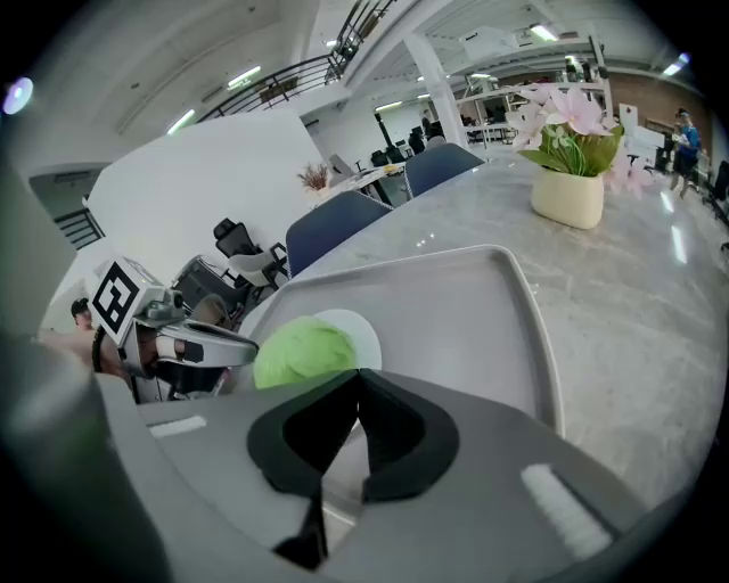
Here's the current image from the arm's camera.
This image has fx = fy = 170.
Along the camera's viewing axis, point (306, 186) is 1.11 m out.
Seen from the camera, point (278, 181) lies at a depth of 2.20 m.
Point (427, 207) lies at roughly 0.37 m from the camera.
Checking point (247, 177) against point (491, 304), the farther from the camera turns out to be point (247, 177).
Of point (248, 220) and point (393, 141), the one farther from the camera is point (393, 141).
